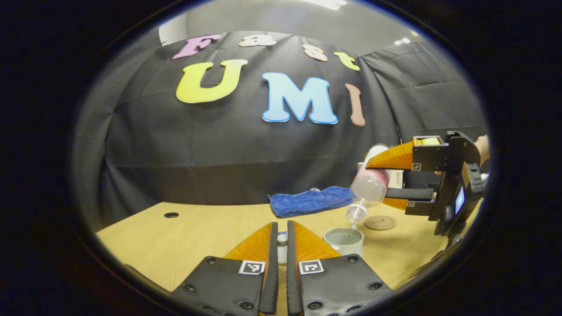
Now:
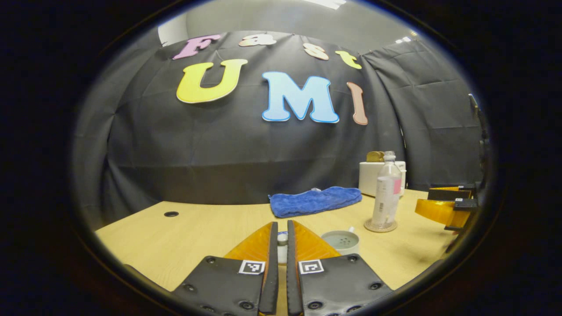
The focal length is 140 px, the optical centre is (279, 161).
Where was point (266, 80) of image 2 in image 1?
[266, 81]
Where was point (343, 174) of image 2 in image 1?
[341, 174]
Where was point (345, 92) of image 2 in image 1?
[344, 93]
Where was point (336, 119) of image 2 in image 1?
[335, 120]
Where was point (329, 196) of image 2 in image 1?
[328, 196]
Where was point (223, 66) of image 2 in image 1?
[223, 67]
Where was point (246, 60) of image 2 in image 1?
[246, 61]
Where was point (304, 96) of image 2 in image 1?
[303, 97]
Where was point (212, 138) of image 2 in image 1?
[212, 138]
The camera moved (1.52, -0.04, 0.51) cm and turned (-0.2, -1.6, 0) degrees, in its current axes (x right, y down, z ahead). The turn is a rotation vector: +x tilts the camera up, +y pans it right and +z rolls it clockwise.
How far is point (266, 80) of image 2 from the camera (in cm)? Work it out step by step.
In image 1: (266, 81)
Lens distortion: too large to triangulate
Depth by eye ≈ 56.7 cm
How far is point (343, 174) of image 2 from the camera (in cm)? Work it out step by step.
In image 1: (341, 174)
Lens distortion: small
Without the rotation = (341, 174) rotated by (0.2, 1.6, 0) degrees = (346, 174)
Disparity in x = 346 - 343 = 3 px, too small to triangulate
Depth by eye ≈ 65.7 cm
